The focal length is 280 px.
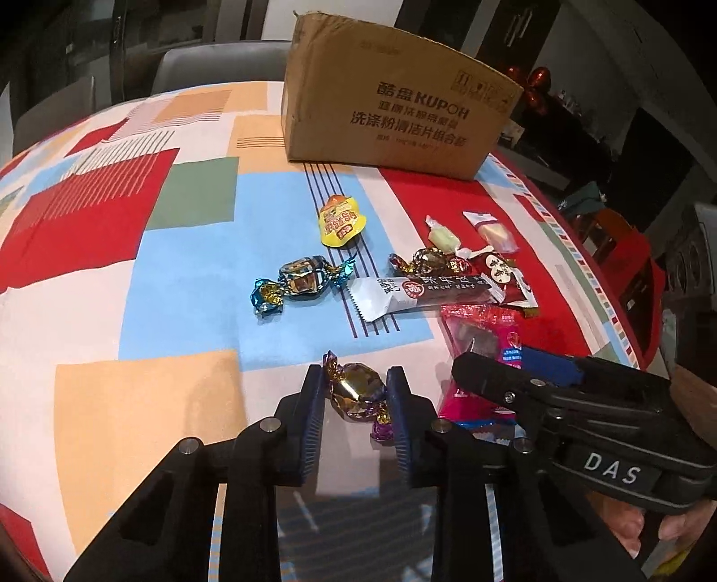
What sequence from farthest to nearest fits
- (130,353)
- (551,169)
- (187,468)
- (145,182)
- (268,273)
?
(551,169), (145,182), (268,273), (130,353), (187,468)

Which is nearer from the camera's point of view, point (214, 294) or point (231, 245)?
point (214, 294)

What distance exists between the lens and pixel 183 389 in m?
0.110

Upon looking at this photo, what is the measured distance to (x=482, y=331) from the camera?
14.6 cm

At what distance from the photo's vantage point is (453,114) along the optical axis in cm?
21.6

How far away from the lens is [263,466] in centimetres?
6.1

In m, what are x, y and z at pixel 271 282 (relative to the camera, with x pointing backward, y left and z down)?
(-0.143, 0.045, -0.012)

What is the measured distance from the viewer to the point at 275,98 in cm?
35.7

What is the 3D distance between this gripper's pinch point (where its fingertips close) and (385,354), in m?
0.026

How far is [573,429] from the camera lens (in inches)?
2.18

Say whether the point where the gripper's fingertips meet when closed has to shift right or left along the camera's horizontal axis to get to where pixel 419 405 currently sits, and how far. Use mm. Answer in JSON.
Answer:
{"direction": "right", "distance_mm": 23}

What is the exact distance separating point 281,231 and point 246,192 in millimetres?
57

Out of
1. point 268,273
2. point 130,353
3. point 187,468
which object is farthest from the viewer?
point 268,273

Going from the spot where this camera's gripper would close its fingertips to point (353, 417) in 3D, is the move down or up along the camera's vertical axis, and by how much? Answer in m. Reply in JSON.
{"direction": "down", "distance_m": 0.018}

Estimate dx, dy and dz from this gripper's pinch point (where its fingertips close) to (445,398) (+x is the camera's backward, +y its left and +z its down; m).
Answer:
(-0.006, -0.049, 0.015)

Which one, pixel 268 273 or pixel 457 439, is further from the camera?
pixel 268 273

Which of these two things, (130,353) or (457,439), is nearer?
(457,439)

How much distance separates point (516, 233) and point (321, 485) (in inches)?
12.20

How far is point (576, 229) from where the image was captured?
1.531 ft

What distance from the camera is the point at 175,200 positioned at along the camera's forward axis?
176 mm

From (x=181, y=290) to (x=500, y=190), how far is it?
0.401 m

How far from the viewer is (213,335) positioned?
0.130m

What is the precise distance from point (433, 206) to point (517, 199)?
196 mm

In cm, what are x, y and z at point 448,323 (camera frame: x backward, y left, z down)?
(-16.3, -5.7, 1.1)

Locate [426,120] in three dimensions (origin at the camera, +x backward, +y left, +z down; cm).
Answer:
(-22.0, -7.0, -18.1)

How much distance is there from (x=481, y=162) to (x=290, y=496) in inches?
14.40

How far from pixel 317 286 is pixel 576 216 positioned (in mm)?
643
